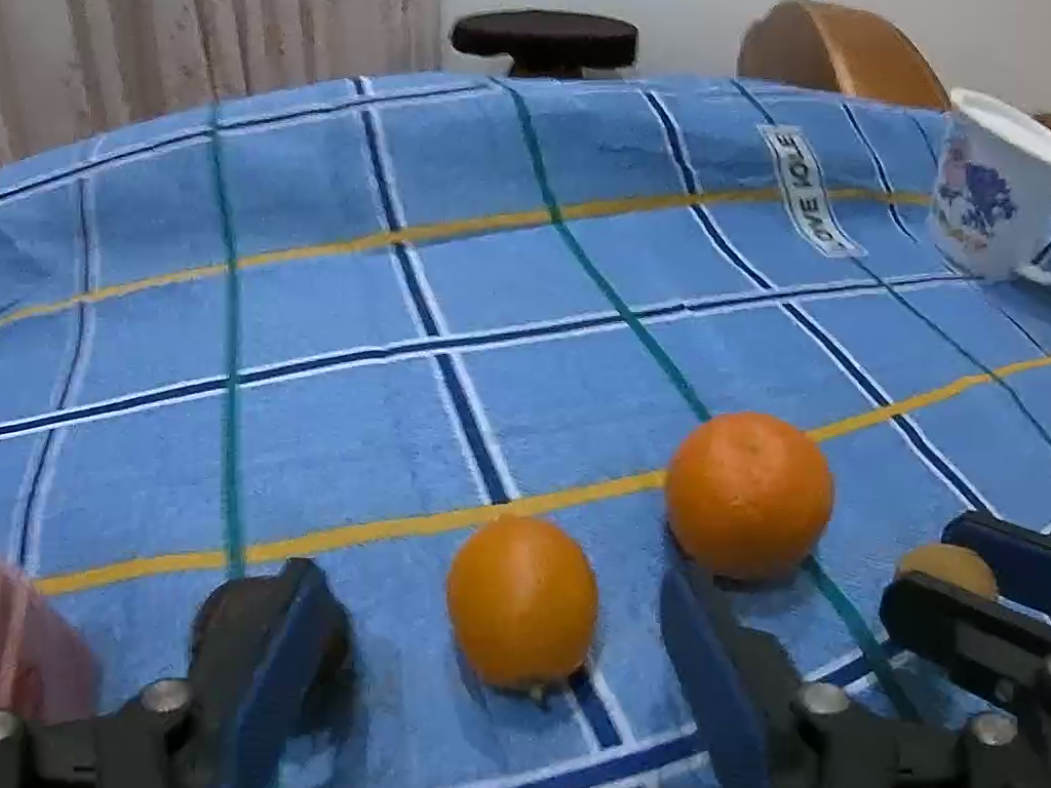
### In a 1x2 grid whose cells are indexed by increasing x, which cell contains the white printed mug @ (1005, 180), column 0 or column 1?
column 1

### If the picture were rotated 270 degrees clockwise, would the smaller orange @ (520, 587) appear below or above the white printed mug @ (1005, 180)?
below

### Turn the image upside down: which of the white printed mug @ (1005, 180) or the smaller orange @ (520, 587) would now appear lower?
the white printed mug

### If pixel size alone were used to judge real size, would that method overestimate or underestimate the smaller orange @ (520, 587) relative to the white printed mug @ (1005, 180)?
overestimate

